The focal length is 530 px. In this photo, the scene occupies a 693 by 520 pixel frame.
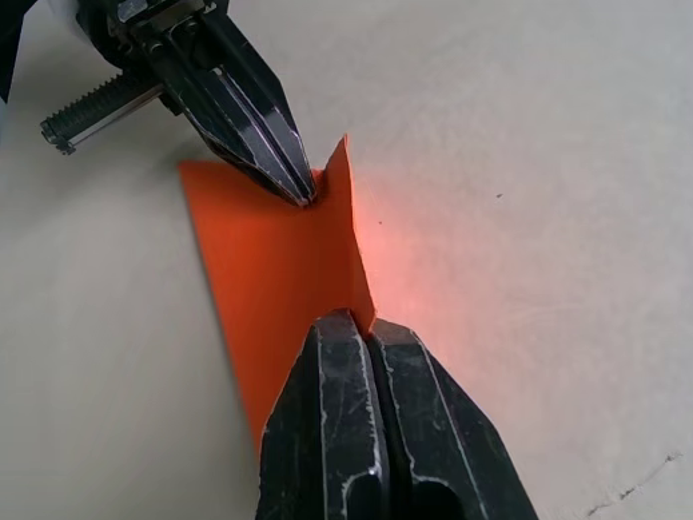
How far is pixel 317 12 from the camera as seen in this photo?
241 millimetres

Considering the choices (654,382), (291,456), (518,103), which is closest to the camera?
(291,456)

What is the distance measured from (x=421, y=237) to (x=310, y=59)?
0.112 meters

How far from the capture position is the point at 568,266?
13.0cm

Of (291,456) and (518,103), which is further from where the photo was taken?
(518,103)

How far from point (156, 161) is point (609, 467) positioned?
0.194m

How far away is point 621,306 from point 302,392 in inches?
3.33

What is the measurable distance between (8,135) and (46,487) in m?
0.220

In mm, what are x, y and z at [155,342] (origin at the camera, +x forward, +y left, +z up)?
(164, 61, -27)

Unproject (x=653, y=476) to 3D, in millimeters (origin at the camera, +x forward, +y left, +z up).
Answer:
(101, -59, -41)

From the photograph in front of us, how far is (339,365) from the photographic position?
0.073m

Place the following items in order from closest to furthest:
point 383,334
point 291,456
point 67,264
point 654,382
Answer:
point 291,456 < point 383,334 < point 654,382 < point 67,264

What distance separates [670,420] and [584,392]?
1.6cm

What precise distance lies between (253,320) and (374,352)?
81 mm

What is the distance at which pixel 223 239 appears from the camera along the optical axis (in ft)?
0.580

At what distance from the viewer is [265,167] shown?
166 millimetres

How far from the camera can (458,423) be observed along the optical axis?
66 millimetres

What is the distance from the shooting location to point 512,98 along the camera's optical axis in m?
0.167

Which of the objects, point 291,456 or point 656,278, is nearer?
point 291,456

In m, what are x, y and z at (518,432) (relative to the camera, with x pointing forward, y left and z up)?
(0.113, -0.037, -0.037)

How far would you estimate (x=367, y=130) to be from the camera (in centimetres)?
18.3

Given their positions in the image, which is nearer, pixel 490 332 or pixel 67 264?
pixel 490 332

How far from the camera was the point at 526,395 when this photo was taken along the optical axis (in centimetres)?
11.7
